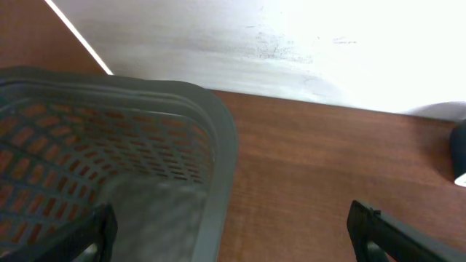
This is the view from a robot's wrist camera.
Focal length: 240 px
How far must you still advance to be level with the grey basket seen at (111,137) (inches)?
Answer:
8.7 in
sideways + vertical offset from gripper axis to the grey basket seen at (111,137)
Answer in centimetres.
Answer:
Left: 17.1 cm / down: 8.0 cm
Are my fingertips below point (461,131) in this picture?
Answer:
Yes
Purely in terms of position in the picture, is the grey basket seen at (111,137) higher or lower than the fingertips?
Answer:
Higher
